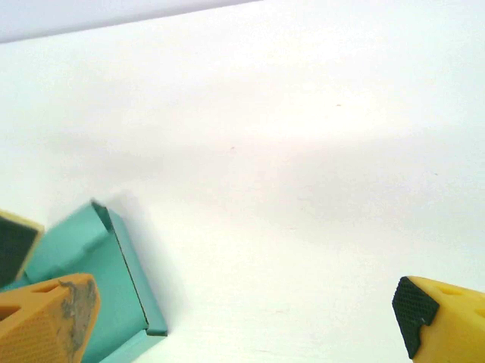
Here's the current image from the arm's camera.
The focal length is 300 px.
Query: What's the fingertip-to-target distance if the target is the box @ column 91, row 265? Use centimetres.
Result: 30.0
